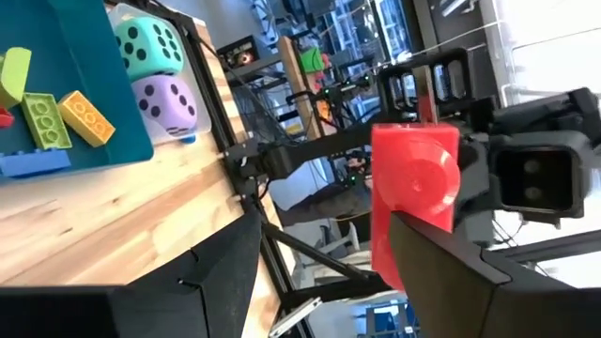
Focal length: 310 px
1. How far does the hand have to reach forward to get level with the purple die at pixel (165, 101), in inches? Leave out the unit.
14.2
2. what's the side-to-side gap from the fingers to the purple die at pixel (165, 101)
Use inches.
left 8.4
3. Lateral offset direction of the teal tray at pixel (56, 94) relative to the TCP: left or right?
left
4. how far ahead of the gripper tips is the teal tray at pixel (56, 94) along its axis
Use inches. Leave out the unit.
11.3
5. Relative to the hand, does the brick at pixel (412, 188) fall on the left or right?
right
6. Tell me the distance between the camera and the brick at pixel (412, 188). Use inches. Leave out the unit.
4.0
